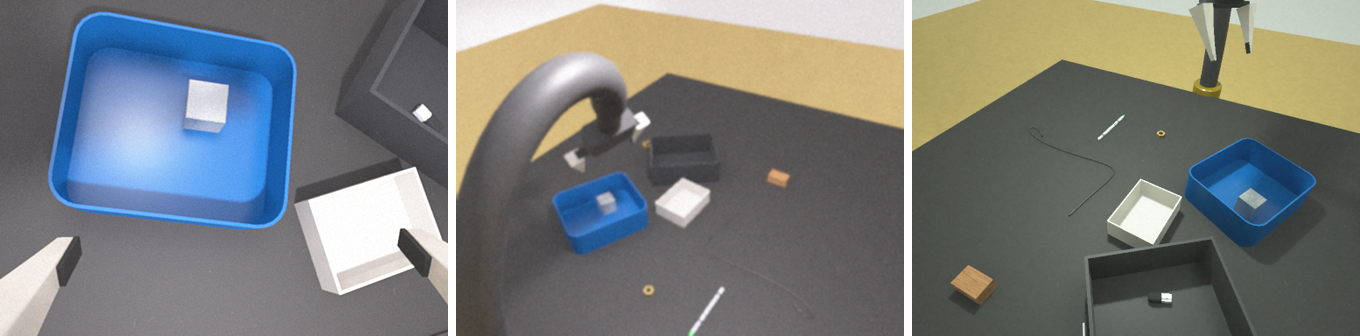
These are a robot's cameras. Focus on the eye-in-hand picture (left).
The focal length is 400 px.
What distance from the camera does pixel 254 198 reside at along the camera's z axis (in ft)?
1.357

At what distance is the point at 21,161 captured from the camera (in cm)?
38.0

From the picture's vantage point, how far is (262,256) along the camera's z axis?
408 millimetres

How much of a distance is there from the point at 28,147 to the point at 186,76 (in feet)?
0.560

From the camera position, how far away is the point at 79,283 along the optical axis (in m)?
0.372

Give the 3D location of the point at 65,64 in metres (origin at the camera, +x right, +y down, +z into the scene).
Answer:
(-0.160, -0.105, 0.403)

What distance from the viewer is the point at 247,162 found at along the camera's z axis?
0.419 m

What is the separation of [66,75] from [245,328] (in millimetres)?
285

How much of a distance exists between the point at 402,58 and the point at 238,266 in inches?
12.03

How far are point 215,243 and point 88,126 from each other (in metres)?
0.170

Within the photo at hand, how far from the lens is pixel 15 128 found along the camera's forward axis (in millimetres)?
384

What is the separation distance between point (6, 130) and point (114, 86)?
111 mm

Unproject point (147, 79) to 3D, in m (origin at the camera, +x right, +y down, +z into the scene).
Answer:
(-0.078, -0.090, 0.413)

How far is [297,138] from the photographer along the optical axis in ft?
1.434

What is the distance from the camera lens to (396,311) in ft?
1.396

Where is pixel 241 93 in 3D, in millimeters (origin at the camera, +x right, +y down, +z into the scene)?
(19, -79, 430)

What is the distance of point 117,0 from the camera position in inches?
16.71
